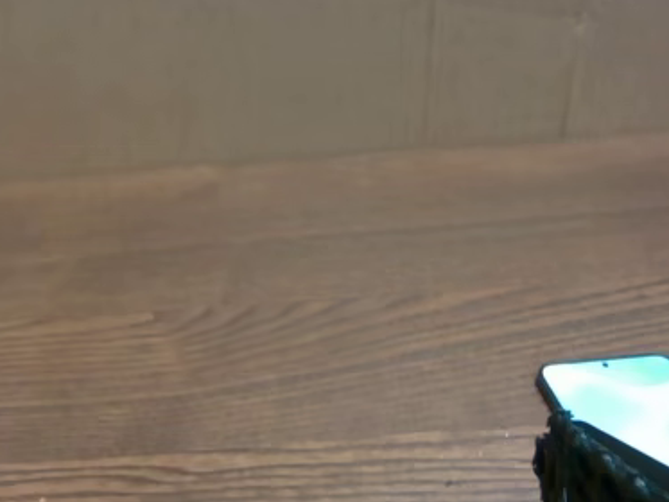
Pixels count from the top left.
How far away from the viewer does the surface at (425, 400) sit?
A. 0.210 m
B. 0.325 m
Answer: B
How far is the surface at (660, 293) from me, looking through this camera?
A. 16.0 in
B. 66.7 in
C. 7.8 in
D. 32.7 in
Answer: A
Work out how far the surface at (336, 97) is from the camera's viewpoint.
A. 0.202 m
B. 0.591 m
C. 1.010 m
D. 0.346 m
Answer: B
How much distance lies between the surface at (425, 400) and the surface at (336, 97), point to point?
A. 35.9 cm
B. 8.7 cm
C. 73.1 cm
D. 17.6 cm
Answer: A
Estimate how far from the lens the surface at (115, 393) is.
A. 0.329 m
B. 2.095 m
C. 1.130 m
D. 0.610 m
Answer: A
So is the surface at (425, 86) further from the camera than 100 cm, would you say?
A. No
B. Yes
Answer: A
